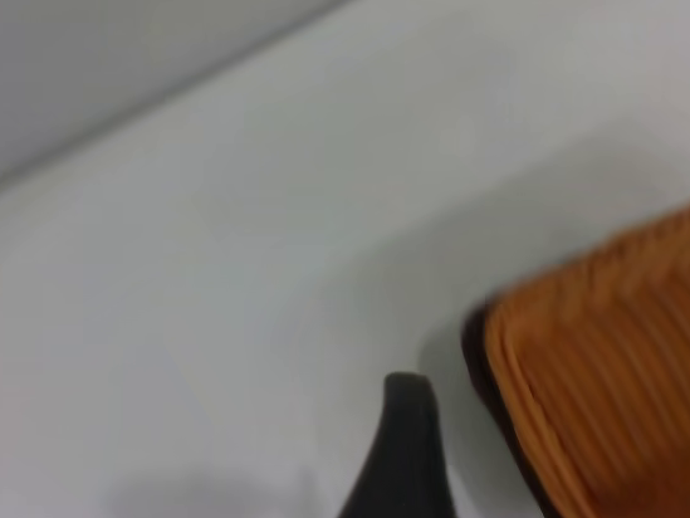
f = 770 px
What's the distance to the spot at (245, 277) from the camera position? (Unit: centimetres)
About 60.8 cm.
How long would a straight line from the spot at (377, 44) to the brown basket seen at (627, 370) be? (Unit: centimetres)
Estimated: 34.6 cm.
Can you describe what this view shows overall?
A ribbed, orange-brown object that looks like a basket or tray sits at the right edge on a pale surface. A dark, rounded shape, probably part of the gripper, pokes up from the bottom. The rest of the view is mostly plain white and grey.
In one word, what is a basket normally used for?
Storage
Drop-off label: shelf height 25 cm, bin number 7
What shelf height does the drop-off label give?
The label gives a shelf height of 25 cm.
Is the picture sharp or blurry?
The picture is quite blurry, with soft edges throughout.
